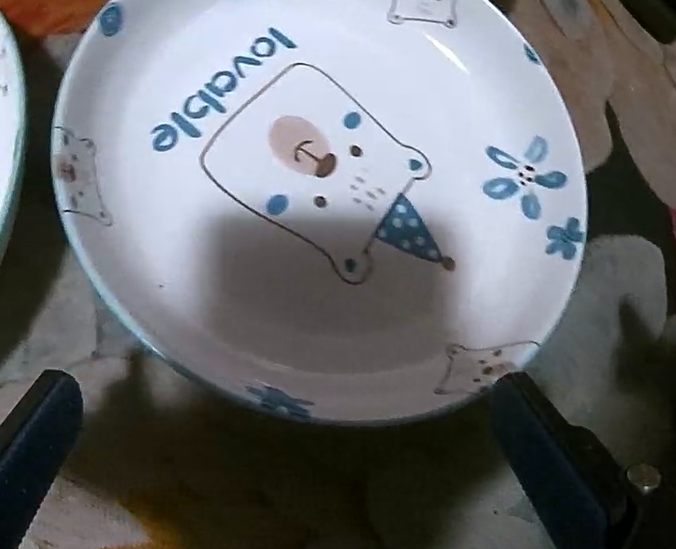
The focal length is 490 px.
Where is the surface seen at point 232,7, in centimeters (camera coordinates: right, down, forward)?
(-4.0, -10.5, 16.9)

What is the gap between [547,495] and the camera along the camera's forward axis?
83 millimetres

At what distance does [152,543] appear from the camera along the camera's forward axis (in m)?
0.14

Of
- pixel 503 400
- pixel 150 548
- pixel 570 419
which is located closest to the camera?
pixel 503 400

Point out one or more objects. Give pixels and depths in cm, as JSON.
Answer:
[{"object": "larger bear-print plate", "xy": [317, 177], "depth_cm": 17.2}]

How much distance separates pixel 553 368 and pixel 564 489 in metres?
0.13

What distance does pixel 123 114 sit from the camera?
149 mm

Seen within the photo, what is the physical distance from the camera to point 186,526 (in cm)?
14.3

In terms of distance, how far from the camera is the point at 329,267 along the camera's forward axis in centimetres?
16.7

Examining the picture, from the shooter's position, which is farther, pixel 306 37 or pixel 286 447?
pixel 306 37

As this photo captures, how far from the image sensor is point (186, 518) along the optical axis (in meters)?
0.14

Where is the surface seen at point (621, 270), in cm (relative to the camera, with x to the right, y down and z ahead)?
(14.3, 0.1, 21.8)

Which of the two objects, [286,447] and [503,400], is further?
[286,447]

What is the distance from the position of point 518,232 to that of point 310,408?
10.9 cm

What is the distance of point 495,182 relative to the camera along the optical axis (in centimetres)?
19.1

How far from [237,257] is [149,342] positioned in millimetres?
52

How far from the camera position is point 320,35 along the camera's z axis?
0.601ft

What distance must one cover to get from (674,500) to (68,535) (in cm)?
16.8
